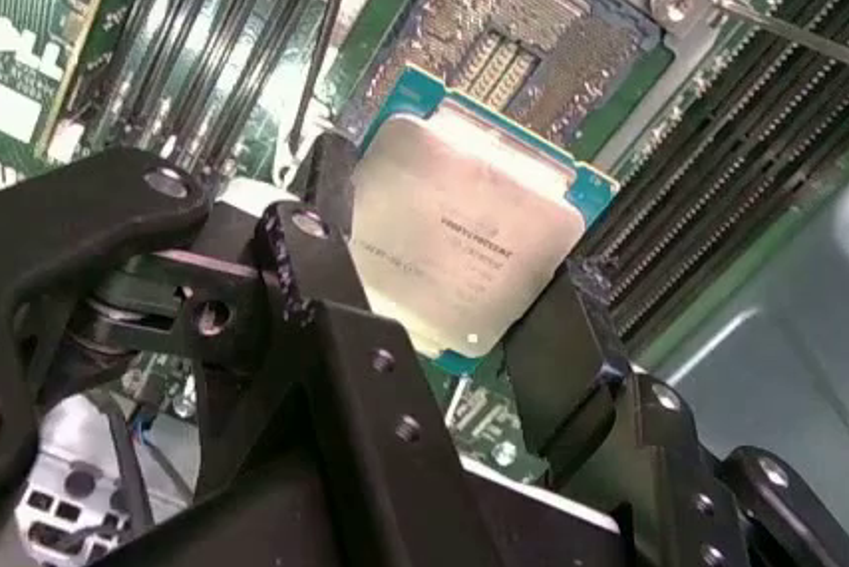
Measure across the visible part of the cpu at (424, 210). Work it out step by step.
Physical span ≈ 4.2 cm
Edge pixels: (356, 169), (546, 283)
Span in pixels = √((546 - 356)² + (283 - 169)²) = 222 px
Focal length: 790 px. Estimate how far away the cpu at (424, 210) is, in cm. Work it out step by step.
Distance = focal length · physical span / span in pixels = 790 · 4.2 / 222 = 14.9 cm
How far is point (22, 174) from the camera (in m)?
0.200
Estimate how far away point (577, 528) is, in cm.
9.0
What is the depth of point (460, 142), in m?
0.137
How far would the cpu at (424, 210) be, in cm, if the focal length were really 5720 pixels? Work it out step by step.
Distance = focal length · physical span / span in pixels = 5720 · 4.2 / 222 = 108.2 cm
